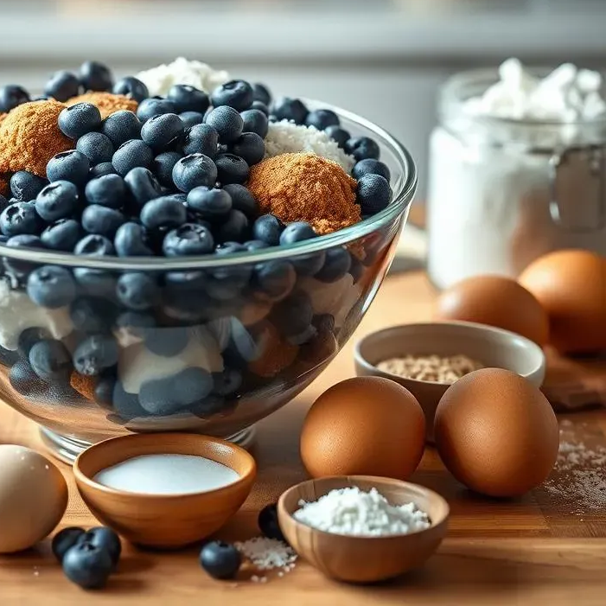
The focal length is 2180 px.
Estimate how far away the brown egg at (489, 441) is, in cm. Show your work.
Edges: (497, 368), (497, 498)
Physical size ~ 4.9 cm
Size in the image = 498 - 368 = 130 px
Depth = focal length * physical size / size in the image = 2180 * 4.9 / 130 = 82.2 cm
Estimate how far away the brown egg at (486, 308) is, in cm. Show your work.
Edges: (440, 294), (549, 325)
Physical size ~ 4.9 cm
Size in the image = sqrt((549 - 440)**2 + (325 - 294)**2) = 113 px
Depth = focal length * physical size / size in the image = 2180 * 4.9 / 113 = 94.5 cm
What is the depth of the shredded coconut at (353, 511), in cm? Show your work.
Edges: (292, 515), (428, 515)
Physical size ~ 4.8 cm
Size in the image = 428 - 292 = 136 px
Depth = focal length * physical size / size in the image = 2180 * 4.8 / 136 = 76.9 cm
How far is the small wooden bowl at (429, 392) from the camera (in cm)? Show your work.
Edges: (355, 372), (546, 372)
Physical size ~ 8.0 cm
Size in the image = 546 - 355 = 191 px
Depth = focal length * physical size / size in the image = 2180 * 8.0 / 191 = 91.3 cm
